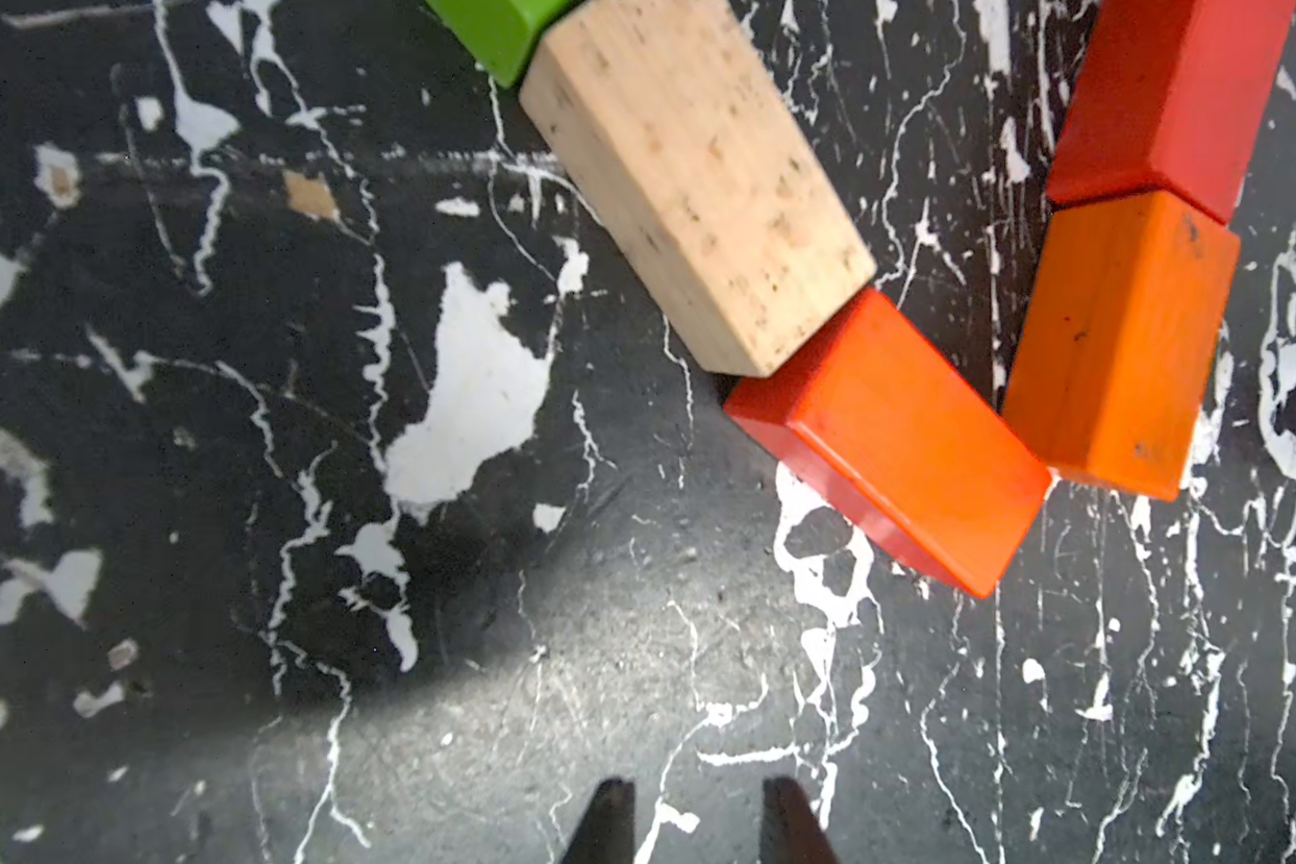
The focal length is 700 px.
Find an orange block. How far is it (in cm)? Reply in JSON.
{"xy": [1110, 373], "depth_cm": 14.5}
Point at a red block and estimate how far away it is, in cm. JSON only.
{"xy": [1186, 48], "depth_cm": 14.6}
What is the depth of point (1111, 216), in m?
0.154
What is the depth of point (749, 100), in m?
0.112
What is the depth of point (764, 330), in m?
0.116
